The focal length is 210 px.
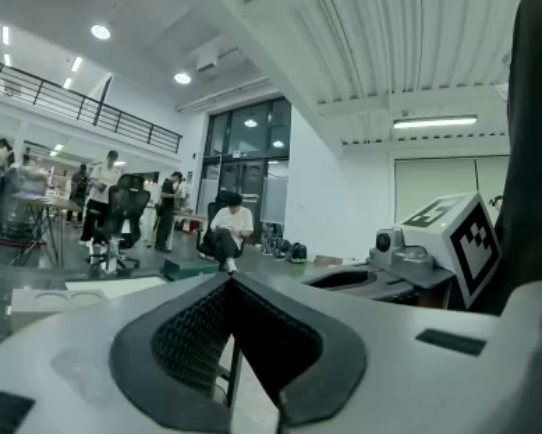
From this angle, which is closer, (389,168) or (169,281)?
(169,281)

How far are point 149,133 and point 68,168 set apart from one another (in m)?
2.997

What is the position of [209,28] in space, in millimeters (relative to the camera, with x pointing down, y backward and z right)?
(-4987, -4019, -1438)

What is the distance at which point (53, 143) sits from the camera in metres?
3.772

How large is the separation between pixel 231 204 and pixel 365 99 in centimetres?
232.2

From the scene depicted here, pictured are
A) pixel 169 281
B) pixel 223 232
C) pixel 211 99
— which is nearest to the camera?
pixel 169 281

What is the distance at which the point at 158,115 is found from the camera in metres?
6.463

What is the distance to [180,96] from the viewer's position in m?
6.920

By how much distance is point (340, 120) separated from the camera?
3447 millimetres

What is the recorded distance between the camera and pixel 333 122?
11.480 ft

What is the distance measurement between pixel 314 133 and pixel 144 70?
6222 mm

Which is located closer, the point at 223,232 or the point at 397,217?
the point at 223,232

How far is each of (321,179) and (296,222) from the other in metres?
1.176

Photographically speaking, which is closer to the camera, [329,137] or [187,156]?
[329,137]

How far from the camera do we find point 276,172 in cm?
594.3

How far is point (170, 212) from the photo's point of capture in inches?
141.52

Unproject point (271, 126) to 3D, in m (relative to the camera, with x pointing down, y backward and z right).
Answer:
(-2.776, -6.131, 0.070)

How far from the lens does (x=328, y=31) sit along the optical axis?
149.4 cm

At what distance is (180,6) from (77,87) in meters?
4.920

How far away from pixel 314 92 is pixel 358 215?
9.420 ft

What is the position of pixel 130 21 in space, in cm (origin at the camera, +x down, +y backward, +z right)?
(-520.8, -326.6, -363.9)

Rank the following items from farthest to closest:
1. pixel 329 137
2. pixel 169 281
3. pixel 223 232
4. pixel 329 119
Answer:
pixel 329 137, pixel 329 119, pixel 223 232, pixel 169 281

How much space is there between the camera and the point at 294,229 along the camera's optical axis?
16.980ft
